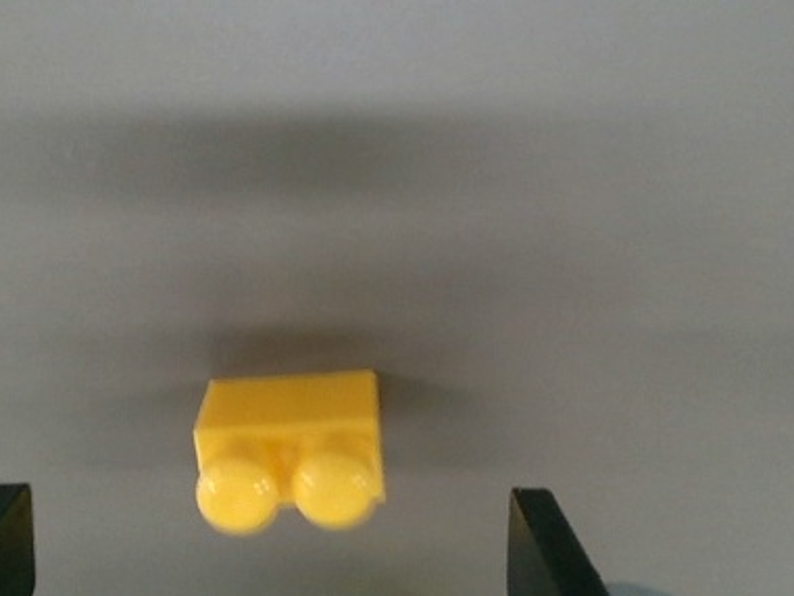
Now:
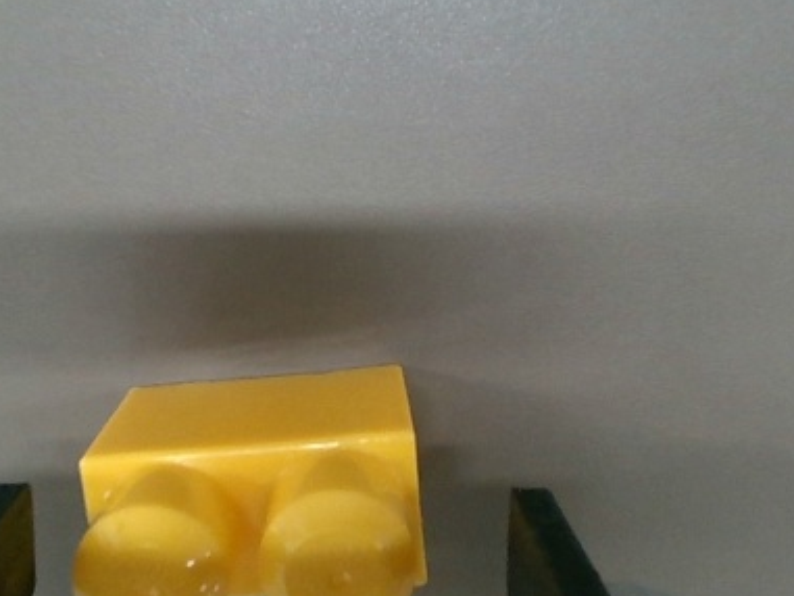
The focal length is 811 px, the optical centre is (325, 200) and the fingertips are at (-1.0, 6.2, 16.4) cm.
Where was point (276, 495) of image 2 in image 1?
[301, 450]
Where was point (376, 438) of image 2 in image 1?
[356, 422]
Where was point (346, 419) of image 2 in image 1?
[339, 409]
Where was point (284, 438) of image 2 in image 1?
[304, 420]
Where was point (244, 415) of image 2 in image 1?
[281, 404]
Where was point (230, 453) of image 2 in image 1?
[275, 428]
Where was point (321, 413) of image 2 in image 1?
[325, 404]
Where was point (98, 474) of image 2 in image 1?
[203, 439]
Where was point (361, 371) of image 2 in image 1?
[349, 374]
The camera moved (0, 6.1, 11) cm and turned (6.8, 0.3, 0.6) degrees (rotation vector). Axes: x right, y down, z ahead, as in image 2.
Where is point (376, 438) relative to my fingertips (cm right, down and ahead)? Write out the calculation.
In image 1: (356, 422)
Lens distortion: small
Without the rotation = (356, 422) rotated by (-6.8, -0.3, -0.6) degrees = (356, 529)
Parallax in y = 529 - 438 = 91 px
Pixels from centre = 529 - 200 = 329 px
Depth = (focal length × move down - pixels from centre × move ahead) / parallax = (811 × 6.1 - 329 × 11) / 91 = (4947.1 - 3619) / 91 = 1328.1 / 91 = 14.6 cm
Right of the camera = (x - centre x) × depth / focal length = (376 - 325) × 14.6 / 811 = 0.9 cm
Down from the camera = (y - centre y) × depth / focal length = (438 - 200) × 14.6 / 811 = 4.3 cm
From the fingertips = (right, down, depth) - fingertips = (0.9, 4.3, 14.6) - (-1.0, 6.2, 16.4) = (1.9, -1.9, -1.8) cm
Between the fingers? no
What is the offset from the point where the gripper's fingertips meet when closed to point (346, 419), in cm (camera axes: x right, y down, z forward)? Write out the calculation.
In image 1: (339, 409)
Lens distortion: small
Without the rotation = (339, 409) rotated by (-6.8, -0.3, -0.6) degrees = (338, 515)
Parallax in y = 515 - 419 = 96 px
Pixels from centre = 515 - 200 = 315 px
Depth = (focal length × move down - pixels from centre × move ahead) / parallax = (811 × 6.1 - 315 × 11) / 96 = (4947.1 - 3465) / 96 = 1482.1 / 96 = 15.4 cm
Right of the camera = (x - centre x) × depth / focal length = (346 - 325) × 15.4 / 811 = 0.4 cm
Down from the camera = (y - centre y) × depth / focal length = (419 - 200) × 15.4 / 811 = 4.2 cm
From the fingertips = (right, down, depth) - fingertips = (0.4, 4.2, 15.4) - (-1.0, 6.2, 16.4) = (1.4, -2.0, -1.0) cm
Between the fingers? no
